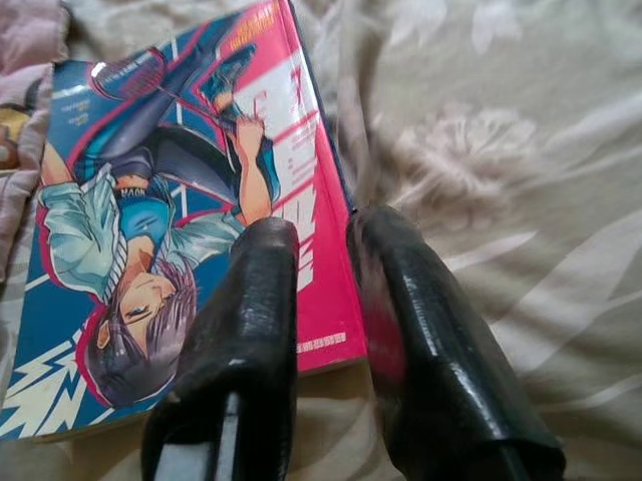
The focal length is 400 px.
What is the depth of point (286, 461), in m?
0.070
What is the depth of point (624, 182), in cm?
13.5
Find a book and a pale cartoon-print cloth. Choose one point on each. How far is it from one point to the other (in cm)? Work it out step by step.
Book: pixel (191, 139), depth ≈ 19.5 cm
Pale cartoon-print cloth: pixel (487, 117), depth ≈ 16.1 cm
Gap across the image ≈ 13.1 cm
Depth gap = 19.5 - 16.1 = 3.4 cm
Total distance = √(gap across the image² + depth gap²) = √(13.1² + 3.4²) = 13.5 cm
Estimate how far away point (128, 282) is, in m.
0.167
